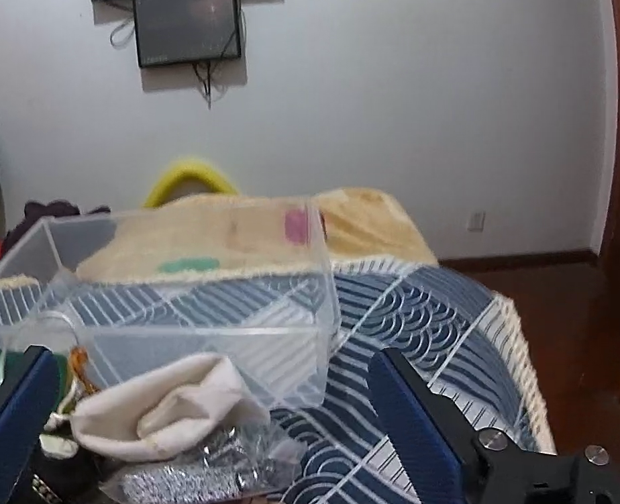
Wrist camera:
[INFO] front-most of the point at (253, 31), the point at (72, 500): point at (72, 500)
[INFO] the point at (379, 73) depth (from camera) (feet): 5.1
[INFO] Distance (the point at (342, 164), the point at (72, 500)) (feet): 5.3
